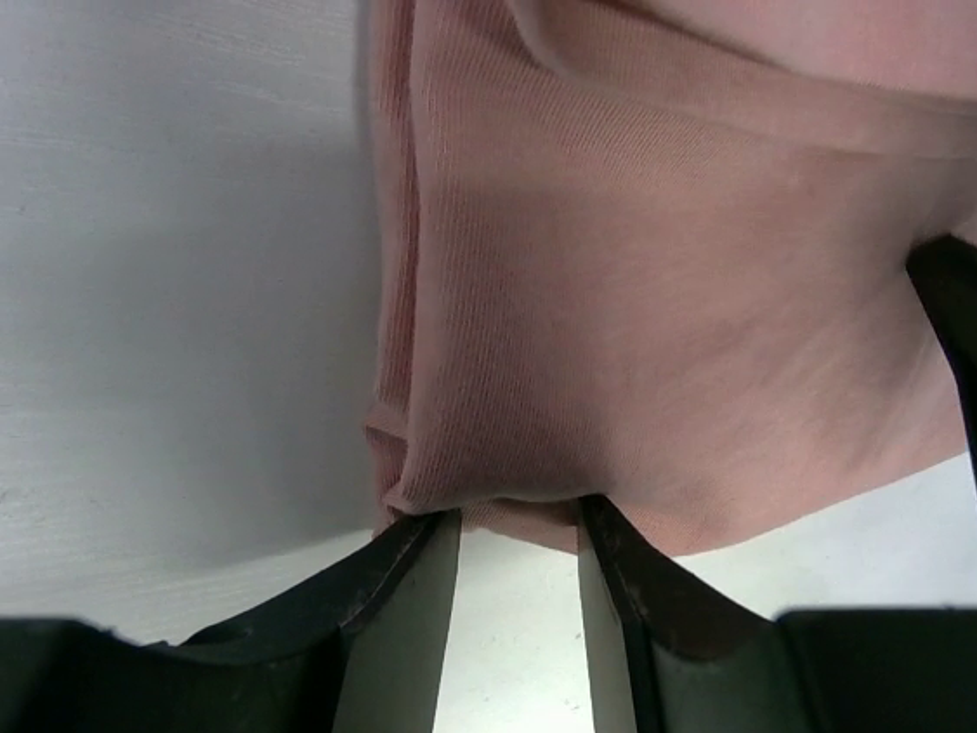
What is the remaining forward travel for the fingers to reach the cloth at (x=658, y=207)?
around 28 mm
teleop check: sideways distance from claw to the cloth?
right by 27 mm
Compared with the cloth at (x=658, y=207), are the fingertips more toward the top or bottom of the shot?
bottom
